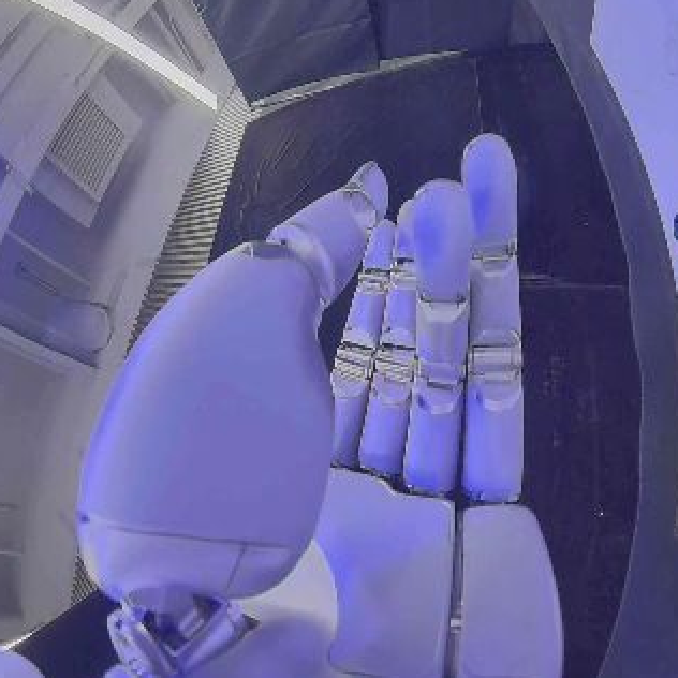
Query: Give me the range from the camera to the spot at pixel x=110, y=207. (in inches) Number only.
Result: 46
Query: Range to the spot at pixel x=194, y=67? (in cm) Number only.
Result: 151
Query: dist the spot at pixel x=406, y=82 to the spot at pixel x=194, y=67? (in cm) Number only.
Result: 161
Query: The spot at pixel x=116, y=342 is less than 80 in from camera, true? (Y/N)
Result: Y
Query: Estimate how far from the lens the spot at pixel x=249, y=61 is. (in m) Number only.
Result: 0.92
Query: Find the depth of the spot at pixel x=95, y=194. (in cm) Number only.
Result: 106
